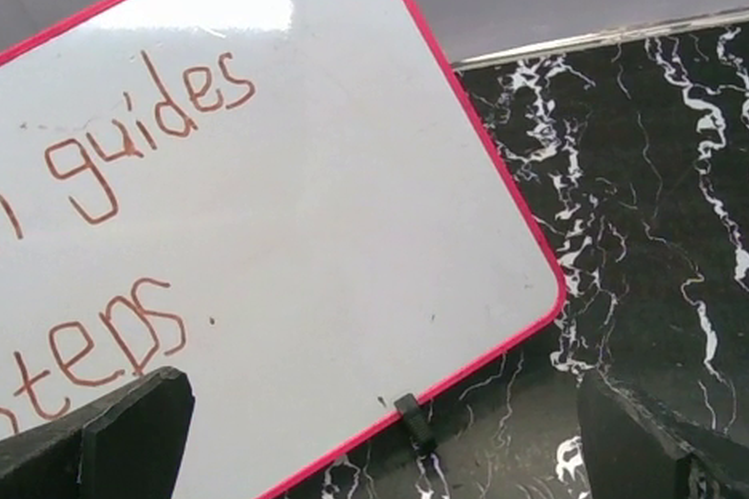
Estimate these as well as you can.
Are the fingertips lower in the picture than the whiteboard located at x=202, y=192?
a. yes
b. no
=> a
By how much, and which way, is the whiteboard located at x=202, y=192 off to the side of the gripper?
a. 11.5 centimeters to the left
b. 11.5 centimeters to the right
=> a
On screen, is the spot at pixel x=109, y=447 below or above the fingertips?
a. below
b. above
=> a
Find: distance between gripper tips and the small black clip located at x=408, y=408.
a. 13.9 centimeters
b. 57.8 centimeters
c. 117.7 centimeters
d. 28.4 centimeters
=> d
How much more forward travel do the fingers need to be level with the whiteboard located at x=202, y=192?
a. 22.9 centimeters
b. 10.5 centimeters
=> a
